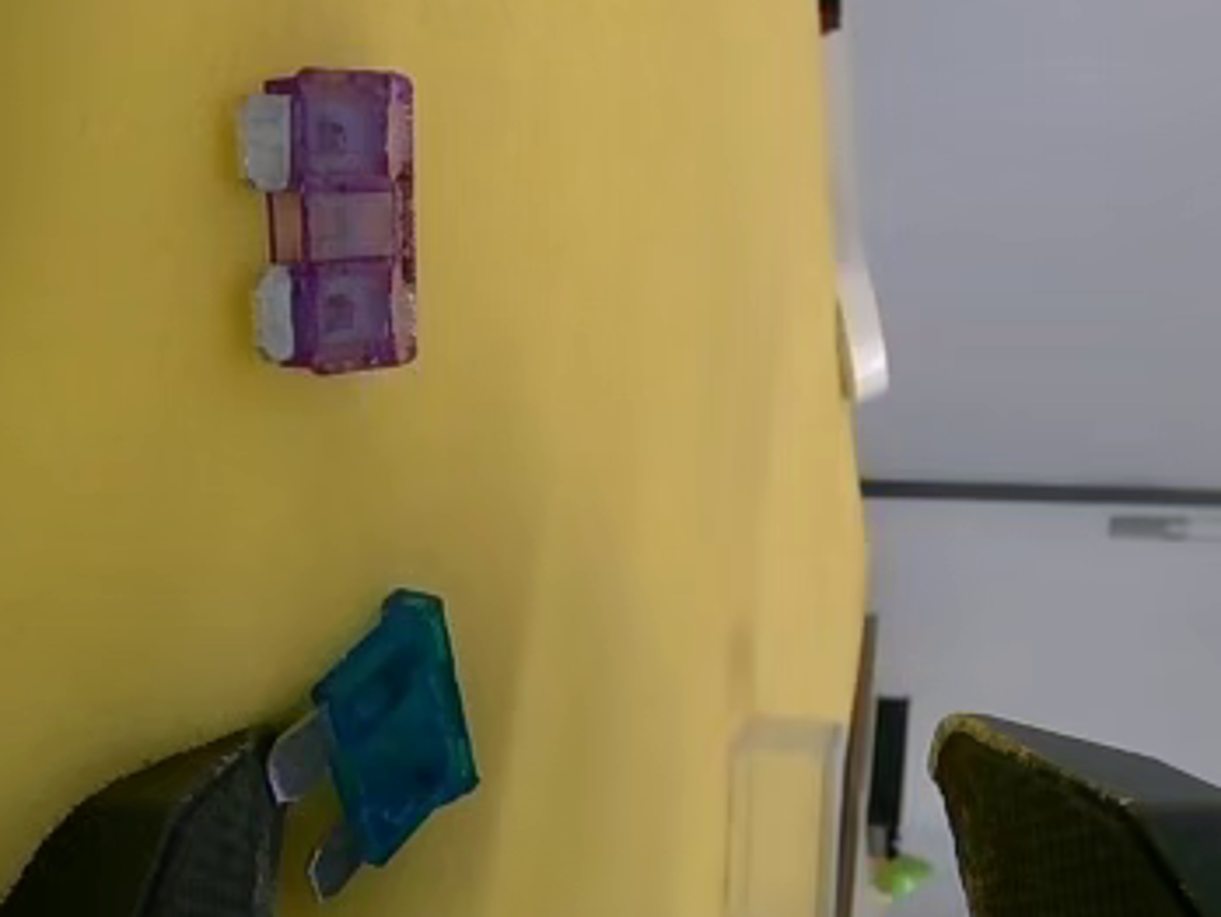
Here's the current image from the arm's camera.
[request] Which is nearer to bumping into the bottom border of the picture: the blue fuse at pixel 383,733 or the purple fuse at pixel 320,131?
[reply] the blue fuse
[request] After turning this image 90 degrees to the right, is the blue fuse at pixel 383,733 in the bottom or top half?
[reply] top
